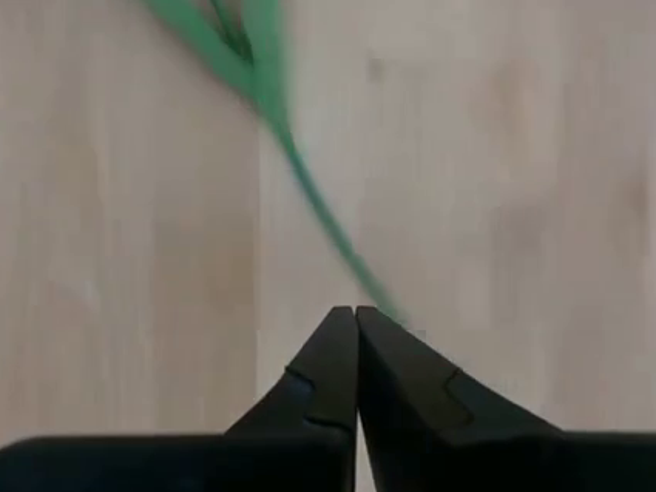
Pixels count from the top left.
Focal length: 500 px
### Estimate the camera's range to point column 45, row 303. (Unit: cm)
21.5

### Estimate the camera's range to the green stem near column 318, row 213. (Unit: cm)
22.7

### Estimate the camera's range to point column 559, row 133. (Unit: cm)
23.8

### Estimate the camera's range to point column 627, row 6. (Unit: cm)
23.8

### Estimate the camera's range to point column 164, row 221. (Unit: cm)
21.9

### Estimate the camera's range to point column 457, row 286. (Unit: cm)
23.7

